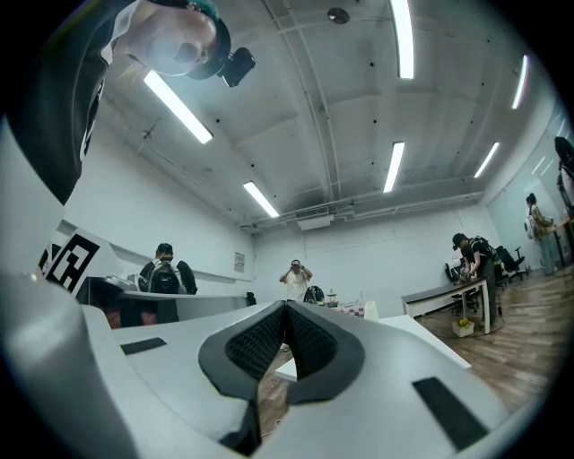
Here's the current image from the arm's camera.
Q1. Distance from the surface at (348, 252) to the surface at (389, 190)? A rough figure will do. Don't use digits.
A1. six feet

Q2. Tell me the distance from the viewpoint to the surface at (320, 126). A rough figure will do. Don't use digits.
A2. six feet

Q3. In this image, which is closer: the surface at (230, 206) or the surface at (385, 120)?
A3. the surface at (385, 120)

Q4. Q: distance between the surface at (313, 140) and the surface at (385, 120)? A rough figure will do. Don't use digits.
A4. five feet

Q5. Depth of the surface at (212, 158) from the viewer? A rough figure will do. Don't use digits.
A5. seven feet

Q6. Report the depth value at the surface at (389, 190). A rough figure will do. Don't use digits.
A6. seven feet

